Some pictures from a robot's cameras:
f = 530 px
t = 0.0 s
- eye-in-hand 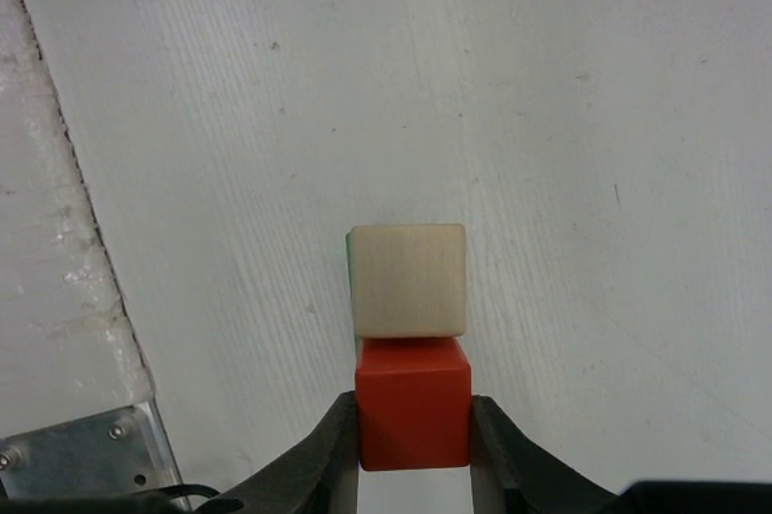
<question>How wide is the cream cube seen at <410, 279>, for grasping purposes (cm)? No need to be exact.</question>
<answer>~3 cm</answer>
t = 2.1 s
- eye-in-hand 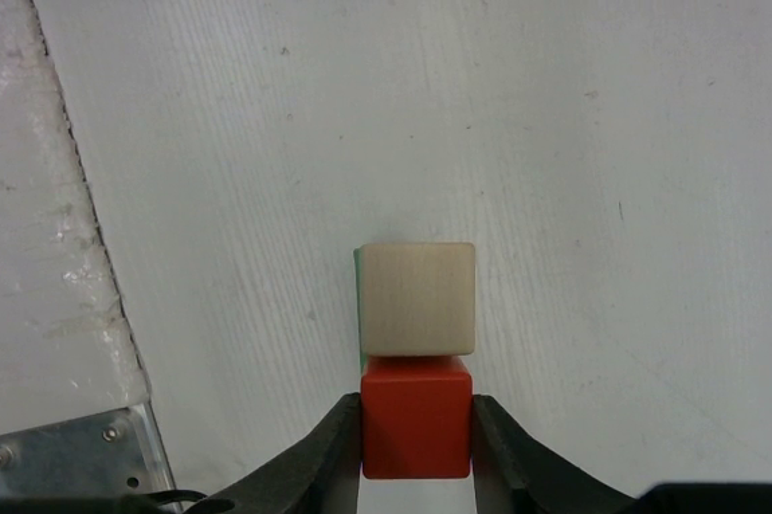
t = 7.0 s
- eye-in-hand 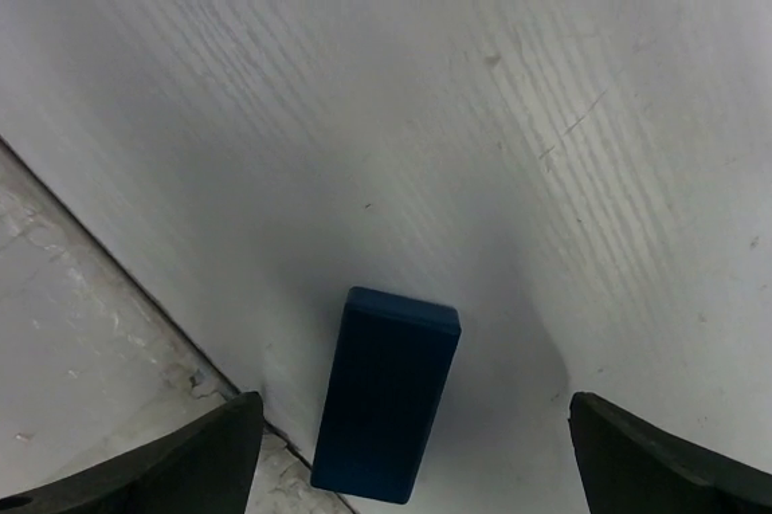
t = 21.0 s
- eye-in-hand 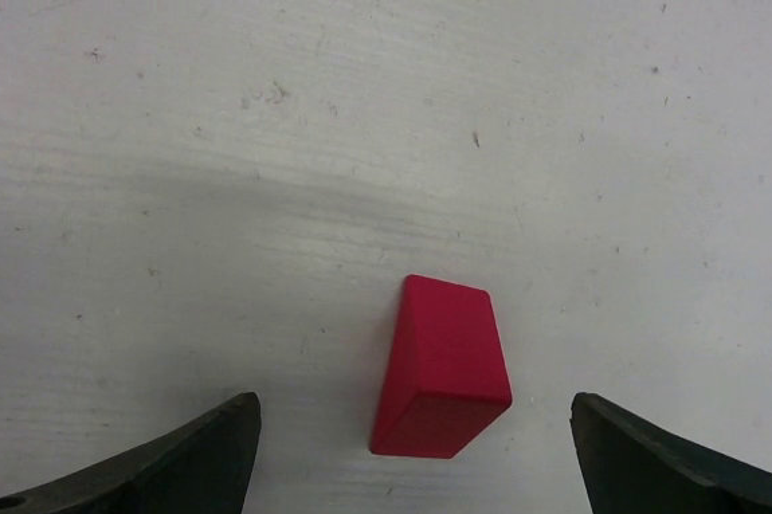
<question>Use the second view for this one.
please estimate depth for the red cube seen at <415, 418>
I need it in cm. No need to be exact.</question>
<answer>~13 cm</answer>
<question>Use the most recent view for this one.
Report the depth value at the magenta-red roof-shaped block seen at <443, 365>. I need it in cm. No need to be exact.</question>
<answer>~14 cm</answer>
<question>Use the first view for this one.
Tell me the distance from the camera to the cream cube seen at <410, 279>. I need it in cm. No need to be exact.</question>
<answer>~14 cm</answer>
